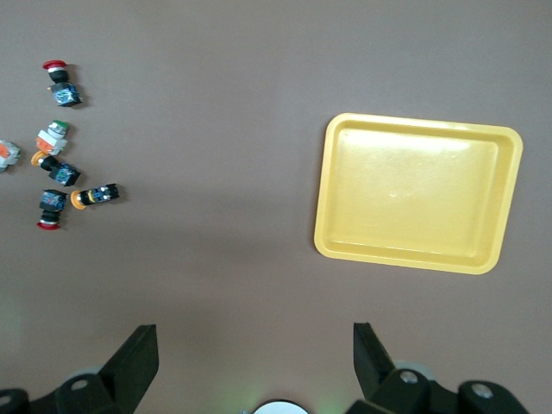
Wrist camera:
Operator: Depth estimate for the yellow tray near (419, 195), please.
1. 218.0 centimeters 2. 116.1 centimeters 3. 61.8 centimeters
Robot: 3
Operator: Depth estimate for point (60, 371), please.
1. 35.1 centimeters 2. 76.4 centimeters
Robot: 2
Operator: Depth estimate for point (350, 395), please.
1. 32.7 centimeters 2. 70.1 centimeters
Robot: 2
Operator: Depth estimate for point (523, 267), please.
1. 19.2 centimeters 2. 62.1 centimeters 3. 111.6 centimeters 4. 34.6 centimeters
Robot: 2
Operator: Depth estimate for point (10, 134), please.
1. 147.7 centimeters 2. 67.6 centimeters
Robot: 2
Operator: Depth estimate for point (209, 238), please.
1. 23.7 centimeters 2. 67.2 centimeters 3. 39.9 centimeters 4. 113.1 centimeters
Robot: 2
